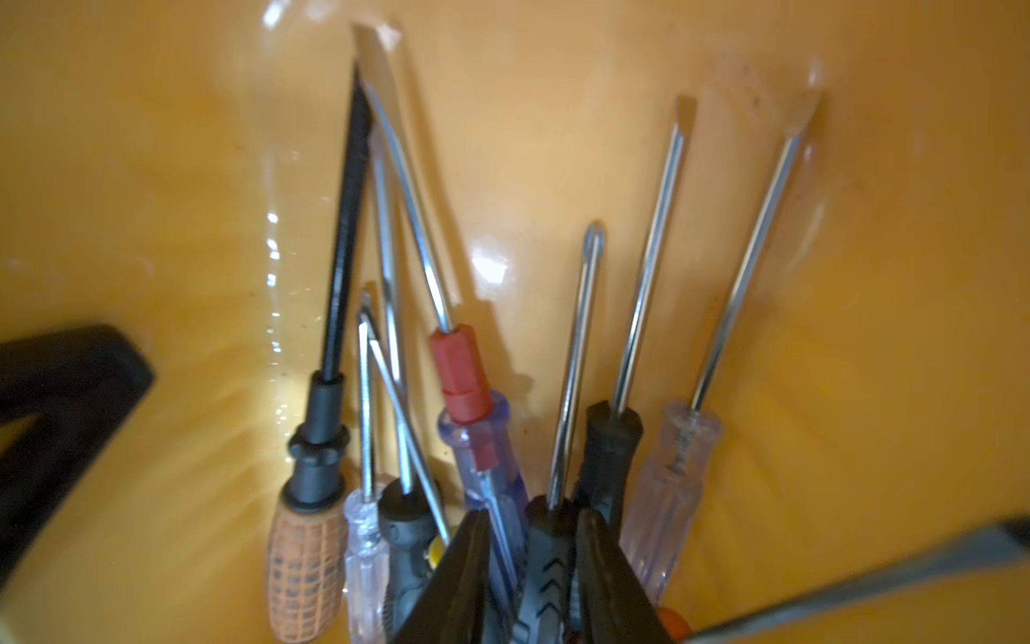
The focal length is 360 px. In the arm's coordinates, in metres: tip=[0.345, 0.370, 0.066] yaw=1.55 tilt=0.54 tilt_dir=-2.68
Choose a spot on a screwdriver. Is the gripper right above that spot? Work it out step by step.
Screwdriver: pixel (652, 564)
Going straight down, the gripper lands at: (544, 486)
Gap right in the image: about 0.034 m
Gap up in the image: about -0.022 m
Image right, in the arm's axes = (cos(yaw), sin(yaw)) = (cos(1.55), sin(1.55)) = (0.021, 1.000)
Image up, in the arm's axes = (-sin(yaw), cos(yaw)) = (-1.000, 0.021)
Move = gap right * image right + gap up * image up = 0.034 * (0.021, 1.000) + (-0.022) * (-1.000, 0.021) = (0.023, 0.034) m
Goal = tip + move = (0.345, 0.370) + (0.023, 0.034) = (0.368, 0.404) m
Length of the move = sqrt(0.023^2 + 0.034^2) = 0.041 m
Lined up (within 0.02 m)? 0.041 >= 0.02, so no
